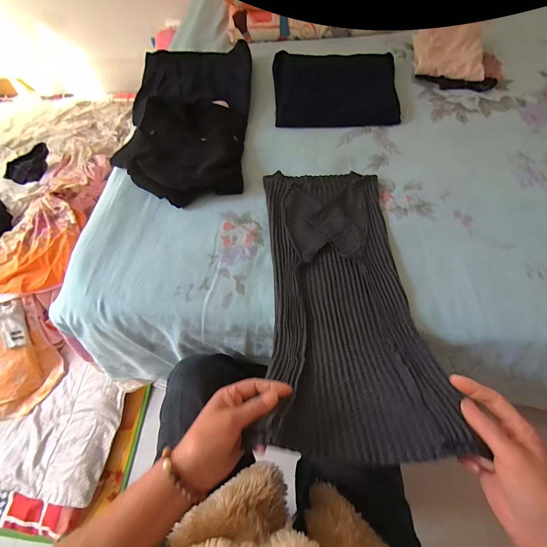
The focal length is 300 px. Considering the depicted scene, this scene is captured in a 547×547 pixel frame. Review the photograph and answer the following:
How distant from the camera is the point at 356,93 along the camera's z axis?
2.442 feet

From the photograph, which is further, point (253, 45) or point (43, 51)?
point (43, 51)

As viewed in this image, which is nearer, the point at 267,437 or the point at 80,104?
the point at 267,437

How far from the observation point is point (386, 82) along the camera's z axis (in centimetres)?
73.5

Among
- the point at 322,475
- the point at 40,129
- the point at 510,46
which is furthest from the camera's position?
the point at 40,129

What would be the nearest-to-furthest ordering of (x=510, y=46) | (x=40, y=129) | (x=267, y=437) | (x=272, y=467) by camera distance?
(x=267, y=437), (x=272, y=467), (x=510, y=46), (x=40, y=129)

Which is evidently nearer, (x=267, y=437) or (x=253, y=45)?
(x=267, y=437)

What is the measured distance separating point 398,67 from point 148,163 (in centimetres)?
70.9

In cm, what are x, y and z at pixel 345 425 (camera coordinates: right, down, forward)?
(8.7, 18.3, 36.2)

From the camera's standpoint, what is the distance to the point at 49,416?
88.9 cm

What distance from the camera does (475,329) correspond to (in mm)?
479

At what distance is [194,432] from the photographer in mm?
315

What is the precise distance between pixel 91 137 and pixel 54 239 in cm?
73.4

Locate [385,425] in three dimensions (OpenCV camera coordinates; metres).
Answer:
(0.133, 0.180, 0.354)

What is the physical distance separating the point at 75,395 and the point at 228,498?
774 mm

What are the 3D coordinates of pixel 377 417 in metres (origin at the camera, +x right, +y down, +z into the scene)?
(0.128, 0.176, 0.366)

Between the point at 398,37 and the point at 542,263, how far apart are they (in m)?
0.76

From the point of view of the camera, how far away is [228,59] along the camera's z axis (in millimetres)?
824

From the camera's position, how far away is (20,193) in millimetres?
1190

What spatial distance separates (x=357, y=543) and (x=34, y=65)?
2296mm

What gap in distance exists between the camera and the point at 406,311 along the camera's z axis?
488 millimetres

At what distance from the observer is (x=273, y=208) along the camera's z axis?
2.028ft

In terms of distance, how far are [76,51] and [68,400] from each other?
5.626ft
